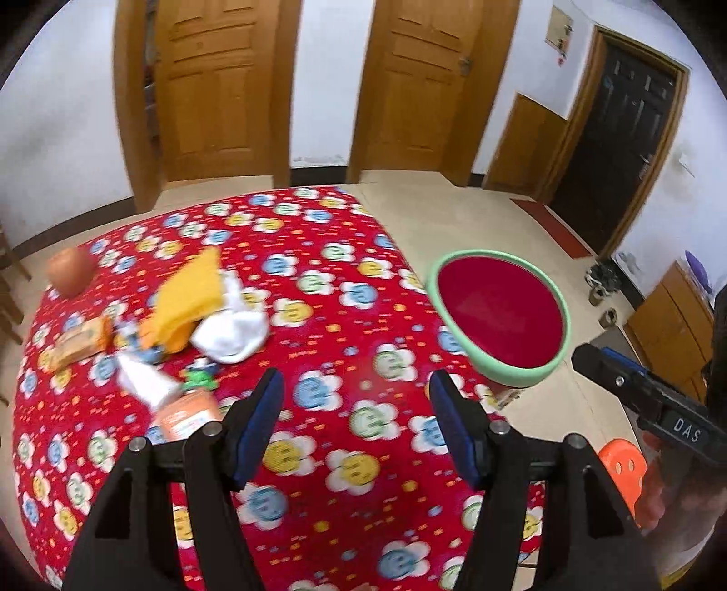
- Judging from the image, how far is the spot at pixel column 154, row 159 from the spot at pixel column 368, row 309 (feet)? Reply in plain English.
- It's about 6.0 feet.
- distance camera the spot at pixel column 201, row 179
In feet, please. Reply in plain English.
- Estimated at 5.0 feet.
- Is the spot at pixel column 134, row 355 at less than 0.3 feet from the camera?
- No
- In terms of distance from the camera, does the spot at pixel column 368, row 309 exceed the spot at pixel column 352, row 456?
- Yes
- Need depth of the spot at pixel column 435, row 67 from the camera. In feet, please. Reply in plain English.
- Estimated at 4.3 feet.
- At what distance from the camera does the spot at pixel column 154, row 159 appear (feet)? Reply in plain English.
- Estimated at 4.0 feet.
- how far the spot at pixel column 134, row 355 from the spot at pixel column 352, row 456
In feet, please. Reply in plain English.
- Around 0.7 feet.
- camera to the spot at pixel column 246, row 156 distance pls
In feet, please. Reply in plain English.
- The spot at pixel column 246, row 156 sits about 4.9 feet away.
